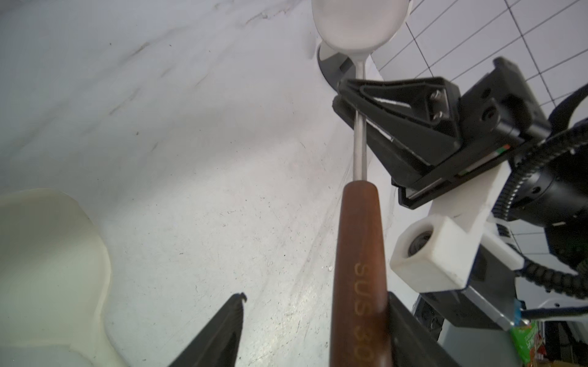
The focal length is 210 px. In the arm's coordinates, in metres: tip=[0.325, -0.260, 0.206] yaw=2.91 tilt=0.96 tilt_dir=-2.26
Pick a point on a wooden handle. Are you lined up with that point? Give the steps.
Wooden handle: at (359, 254)
Where the gripper would land, going straight down: (304, 300)
Error right in the picture ≈ 0.011 m
Error up in the picture ≈ 0.018 m
Picture right, in the arm's axes = (cos(yaw), sin(yaw)) = (cos(2.91), sin(2.91)) = (-0.973, 0.230)
Picture up, in the arm's axes = (-sin(yaw), cos(yaw)) = (-0.230, -0.973)
Move = error right × picture right + error up × picture up = 0.011 × (-0.973, 0.230) + 0.018 × (-0.230, -0.973) = (-0.015, -0.015) m
Target = tip + move = (0.325, -0.260) + (-0.015, -0.015) = (0.310, -0.275) m
Distance to move = √((-0.015)² + (-0.015)²) = 0.021 m
Lined up (within 0.02 m)? 0.021 ≥ 0.02, so no
